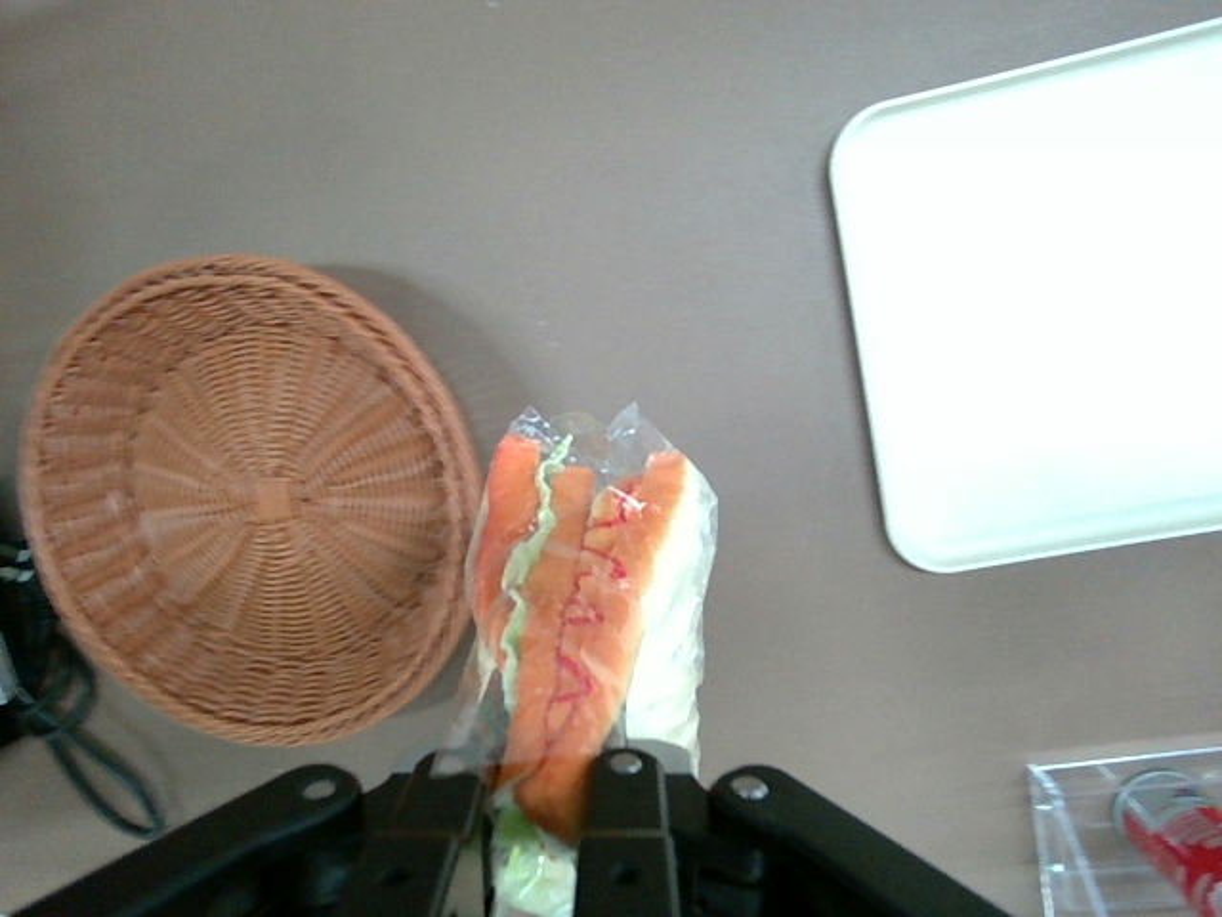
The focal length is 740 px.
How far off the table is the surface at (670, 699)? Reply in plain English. It's 31.6 centimetres up.
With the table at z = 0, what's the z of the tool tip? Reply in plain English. The drop is 29.7 centimetres.
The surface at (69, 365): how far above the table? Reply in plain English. Its height is 5.4 centimetres.
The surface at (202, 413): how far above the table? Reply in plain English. It's 1.6 centimetres up.
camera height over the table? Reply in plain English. It's 44.7 centimetres up.
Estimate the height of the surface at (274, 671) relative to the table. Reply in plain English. Its height is 2.0 centimetres.
